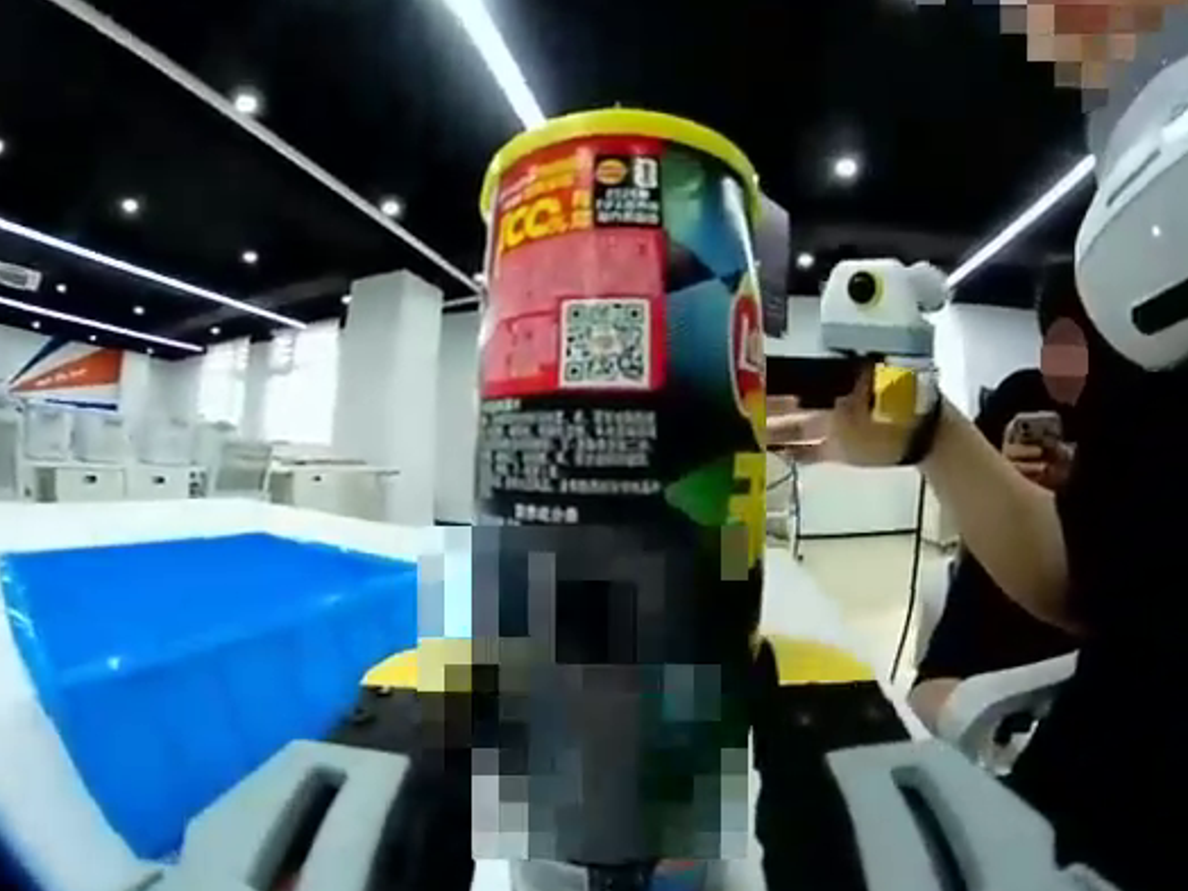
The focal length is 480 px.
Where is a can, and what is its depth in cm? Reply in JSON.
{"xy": [620, 391], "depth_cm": 8.1}
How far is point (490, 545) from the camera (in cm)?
8.4
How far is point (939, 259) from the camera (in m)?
3.660
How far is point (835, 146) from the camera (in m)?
2.513
